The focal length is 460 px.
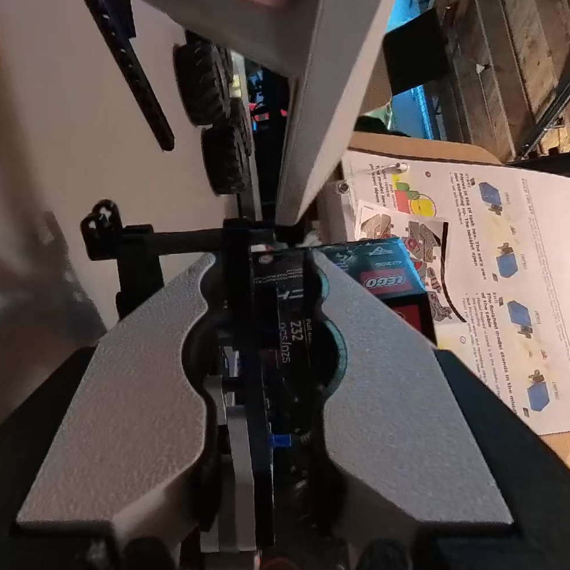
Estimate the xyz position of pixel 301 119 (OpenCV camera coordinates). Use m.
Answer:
(0.003, -0.039, 0.110)

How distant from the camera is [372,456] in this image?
72mm

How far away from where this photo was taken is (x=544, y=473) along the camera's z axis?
0.07 m

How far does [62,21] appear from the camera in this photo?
0.558 feet

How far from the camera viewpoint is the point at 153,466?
0.07 m

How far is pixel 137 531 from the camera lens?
63 millimetres

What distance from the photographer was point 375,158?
46.9 centimetres

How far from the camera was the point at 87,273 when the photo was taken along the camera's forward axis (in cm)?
16.0

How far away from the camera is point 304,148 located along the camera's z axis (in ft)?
0.38

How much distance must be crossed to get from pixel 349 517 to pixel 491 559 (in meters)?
0.02

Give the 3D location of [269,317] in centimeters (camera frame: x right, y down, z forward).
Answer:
(-0.6, 1.1, 15.3)

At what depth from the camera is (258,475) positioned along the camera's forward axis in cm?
19.9

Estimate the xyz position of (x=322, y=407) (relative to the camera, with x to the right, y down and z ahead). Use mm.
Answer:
(6, 21, 80)
